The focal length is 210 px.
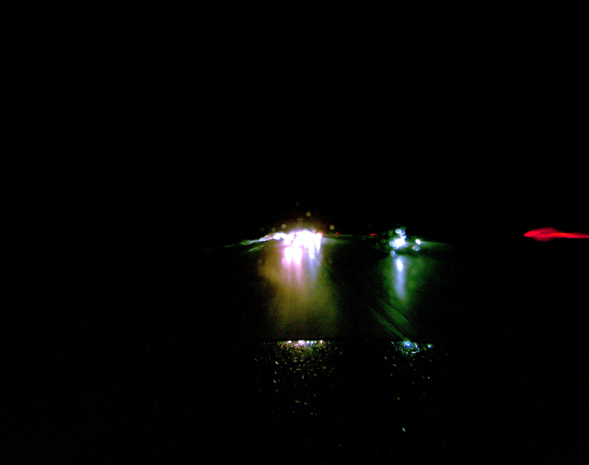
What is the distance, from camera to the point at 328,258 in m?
13.3

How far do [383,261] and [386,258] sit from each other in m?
1.56

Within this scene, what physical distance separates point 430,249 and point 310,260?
1033cm

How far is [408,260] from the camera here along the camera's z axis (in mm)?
11308

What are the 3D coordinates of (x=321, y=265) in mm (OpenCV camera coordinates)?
(1296, 1558, 10535)

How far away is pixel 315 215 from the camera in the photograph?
76.6m

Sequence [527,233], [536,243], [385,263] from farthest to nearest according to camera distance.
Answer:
1. [527,233]
2. [536,243]
3. [385,263]

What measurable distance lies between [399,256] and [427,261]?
2.44 metres

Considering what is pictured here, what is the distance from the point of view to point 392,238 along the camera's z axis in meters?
16.2

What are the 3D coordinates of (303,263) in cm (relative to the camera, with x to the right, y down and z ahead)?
(41, 155, 1139)

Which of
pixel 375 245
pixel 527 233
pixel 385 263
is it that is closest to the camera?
pixel 385 263

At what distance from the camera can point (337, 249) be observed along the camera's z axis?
63.0ft

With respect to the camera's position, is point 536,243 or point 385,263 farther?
point 536,243

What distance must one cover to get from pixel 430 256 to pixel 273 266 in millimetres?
9468

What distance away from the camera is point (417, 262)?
1036 cm

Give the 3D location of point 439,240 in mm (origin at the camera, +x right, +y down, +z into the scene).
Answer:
(14174, 539, 20419)

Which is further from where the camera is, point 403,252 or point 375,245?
point 375,245

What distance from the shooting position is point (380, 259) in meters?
11.8

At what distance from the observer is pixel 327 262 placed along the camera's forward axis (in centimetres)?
1127

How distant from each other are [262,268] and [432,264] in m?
8.01

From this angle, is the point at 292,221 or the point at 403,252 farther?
the point at 292,221

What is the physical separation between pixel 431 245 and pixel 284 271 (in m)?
16.8

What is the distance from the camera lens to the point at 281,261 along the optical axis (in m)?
12.4
